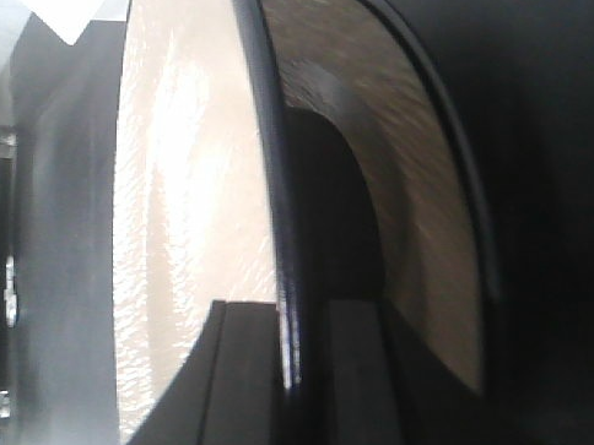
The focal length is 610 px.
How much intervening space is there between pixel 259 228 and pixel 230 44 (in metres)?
0.06

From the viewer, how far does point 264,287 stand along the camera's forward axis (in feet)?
0.62

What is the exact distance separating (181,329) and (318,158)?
8.8cm

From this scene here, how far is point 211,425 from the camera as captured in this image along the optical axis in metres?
0.08

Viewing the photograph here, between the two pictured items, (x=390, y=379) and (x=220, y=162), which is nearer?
(x=390, y=379)

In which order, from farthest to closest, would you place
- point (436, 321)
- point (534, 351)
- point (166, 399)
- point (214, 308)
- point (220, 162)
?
point (220, 162) → point (534, 351) → point (436, 321) → point (214, 308) → point (166, 399)

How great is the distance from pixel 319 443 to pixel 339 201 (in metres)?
0.12

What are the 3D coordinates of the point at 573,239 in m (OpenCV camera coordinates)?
(0.081, 0.005, 0.179)

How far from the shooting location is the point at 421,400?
0.08m

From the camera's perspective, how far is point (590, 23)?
176 millimetres

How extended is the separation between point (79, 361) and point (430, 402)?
0.58 m

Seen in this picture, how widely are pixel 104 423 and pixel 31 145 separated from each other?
464 mm

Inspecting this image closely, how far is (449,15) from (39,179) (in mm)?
688

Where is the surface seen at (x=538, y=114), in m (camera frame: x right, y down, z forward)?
(0.076, -0.034, 0.190)

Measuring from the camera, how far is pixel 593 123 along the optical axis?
0.573 ft

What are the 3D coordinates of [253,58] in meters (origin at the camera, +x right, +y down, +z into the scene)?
(-0.008, -0.031, 0.111)

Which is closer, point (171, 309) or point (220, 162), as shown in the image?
point (220, 162)

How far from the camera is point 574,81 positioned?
180mm

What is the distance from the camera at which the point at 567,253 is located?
0.592ft

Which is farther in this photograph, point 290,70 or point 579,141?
point 290,70

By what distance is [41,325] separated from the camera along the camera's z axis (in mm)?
753

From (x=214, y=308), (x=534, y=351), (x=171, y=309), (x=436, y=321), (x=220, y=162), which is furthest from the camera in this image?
(x=171, y=309)

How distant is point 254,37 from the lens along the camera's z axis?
11.3 cm
